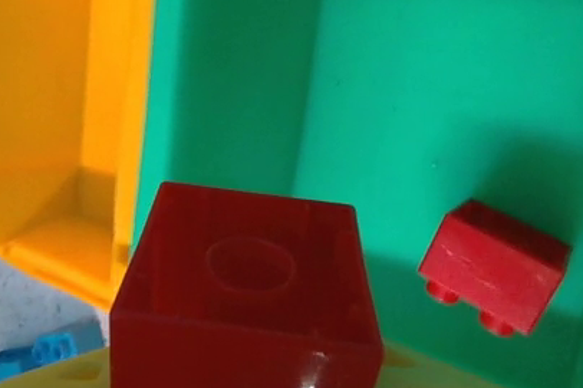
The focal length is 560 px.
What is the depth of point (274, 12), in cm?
18.4
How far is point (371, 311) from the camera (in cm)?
6.7
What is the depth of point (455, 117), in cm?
17.8
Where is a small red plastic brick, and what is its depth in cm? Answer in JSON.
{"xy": [246, 344], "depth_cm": 6.2}
